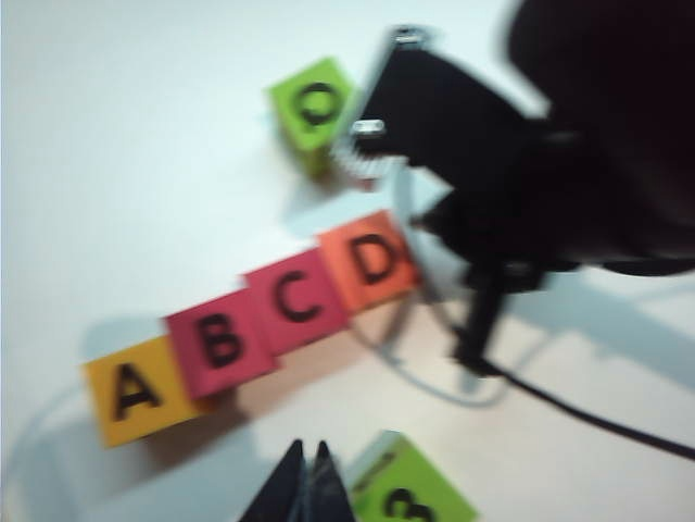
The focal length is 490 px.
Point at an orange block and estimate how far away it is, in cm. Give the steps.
Position in the image: (365, 255)
Endpoints: (352, 222), (384, 299)
Apparent size = √((384 - 352)² + (299 - 222)²) = 83 px
Actual size ≈ 5.2 cm
Depth = focal length × actual size / apparent size = 490 × 5.2 / 83 = 30.7 cm
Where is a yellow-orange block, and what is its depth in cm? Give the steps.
Position in the image: (138, 392)
Endpoints: (95, 406), (180, 375)
Apparent size = √((180 - 95)² + (406 - 375)²) = 90 px
Actual size ≈ 4.9 cm
Depth = focal length × actual size / apparent size = 490 × 4.9 / 90 = 26.7 cm
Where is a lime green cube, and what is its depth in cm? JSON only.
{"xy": [310, 100], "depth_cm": 32.2}
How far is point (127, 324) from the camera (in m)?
0.337
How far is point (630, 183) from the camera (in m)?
0.162
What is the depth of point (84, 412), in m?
0.324
